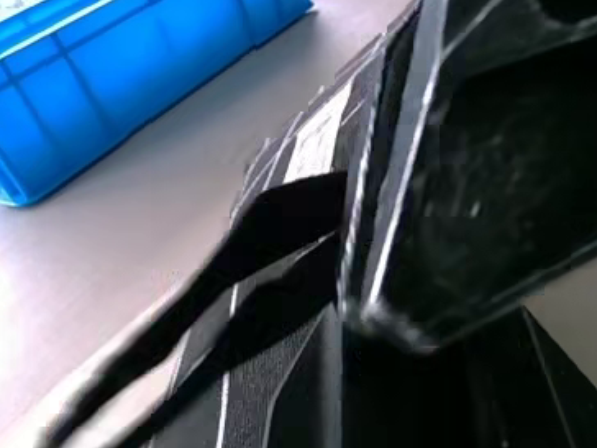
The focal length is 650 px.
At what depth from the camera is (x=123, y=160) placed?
41.5cm

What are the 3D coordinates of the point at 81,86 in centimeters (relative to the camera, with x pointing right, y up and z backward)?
(-13.8, 8.8, -42.8)

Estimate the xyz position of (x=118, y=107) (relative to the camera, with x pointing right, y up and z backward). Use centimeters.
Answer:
(-11.9, 7.7, -44.3)

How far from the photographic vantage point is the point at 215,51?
0.487 metres

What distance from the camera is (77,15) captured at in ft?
1.399

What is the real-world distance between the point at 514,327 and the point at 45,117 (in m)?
0.396

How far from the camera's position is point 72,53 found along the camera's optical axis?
1.391 ft

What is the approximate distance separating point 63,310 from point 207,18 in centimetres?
28.1

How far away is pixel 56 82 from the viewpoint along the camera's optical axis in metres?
0.419

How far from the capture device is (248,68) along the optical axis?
0.477 meters

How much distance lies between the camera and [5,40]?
581mm

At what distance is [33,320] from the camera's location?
27.3 centimetres

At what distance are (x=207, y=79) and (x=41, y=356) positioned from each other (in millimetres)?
287

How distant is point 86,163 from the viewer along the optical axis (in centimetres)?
43.1

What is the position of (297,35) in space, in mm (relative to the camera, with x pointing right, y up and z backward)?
(0, 145, -501)

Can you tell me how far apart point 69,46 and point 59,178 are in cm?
8.3

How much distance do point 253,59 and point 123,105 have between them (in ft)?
0.337
